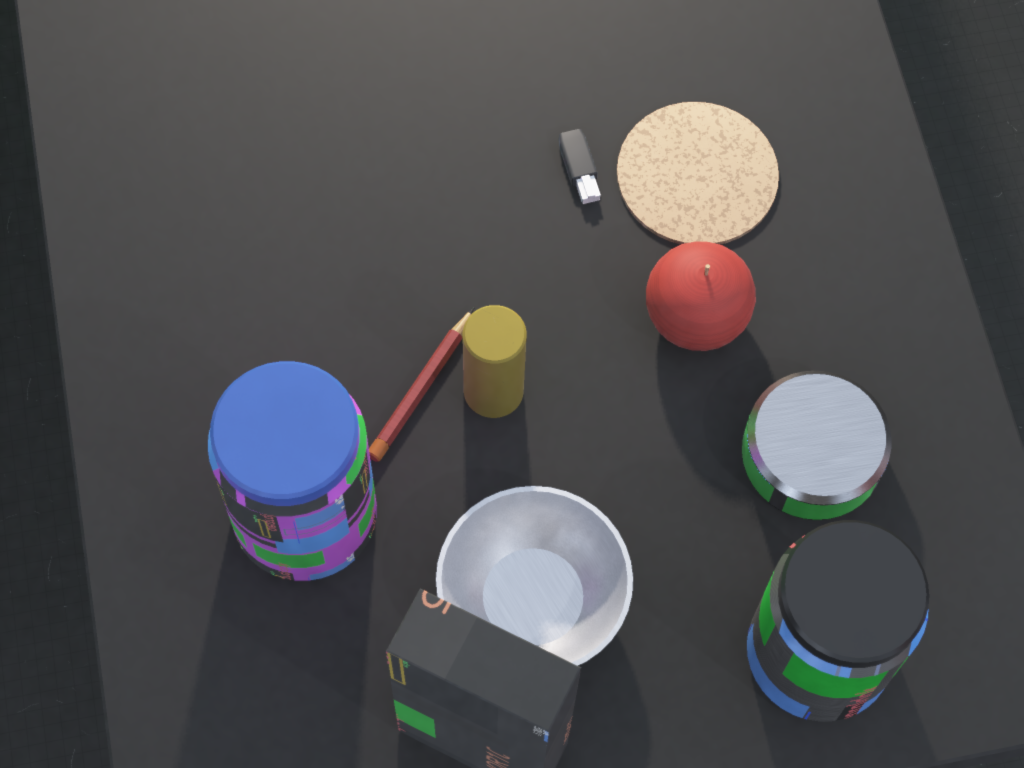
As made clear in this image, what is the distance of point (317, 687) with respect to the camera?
113.5 centimetres

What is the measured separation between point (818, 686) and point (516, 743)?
172 mm

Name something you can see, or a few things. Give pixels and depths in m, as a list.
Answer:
- bowl (539, 570): 1.161 m
- jar (294, 470): 1.038 m

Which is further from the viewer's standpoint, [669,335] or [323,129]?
[323,129]

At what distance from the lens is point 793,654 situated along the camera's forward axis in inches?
41.10

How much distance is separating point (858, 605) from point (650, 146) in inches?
14.65

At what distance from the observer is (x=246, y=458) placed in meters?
1.040

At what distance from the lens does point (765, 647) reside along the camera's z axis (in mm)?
1085

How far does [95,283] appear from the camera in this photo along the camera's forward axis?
123.3 cm

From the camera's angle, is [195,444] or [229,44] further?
[229,44]

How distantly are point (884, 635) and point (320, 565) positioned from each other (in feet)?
1.057

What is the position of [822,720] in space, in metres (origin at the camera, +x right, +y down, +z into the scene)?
(0.176, 0.191, 1.124)

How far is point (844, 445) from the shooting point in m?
1.161

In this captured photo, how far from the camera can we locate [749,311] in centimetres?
118.7

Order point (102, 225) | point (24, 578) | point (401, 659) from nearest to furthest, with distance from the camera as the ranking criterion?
point (401, 659)
point (102, 225)
point (24, 578)

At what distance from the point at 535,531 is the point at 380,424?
118mm

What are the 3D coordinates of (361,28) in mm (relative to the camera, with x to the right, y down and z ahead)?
(-99, -235, 1309)

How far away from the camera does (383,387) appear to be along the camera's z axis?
3.966 feet
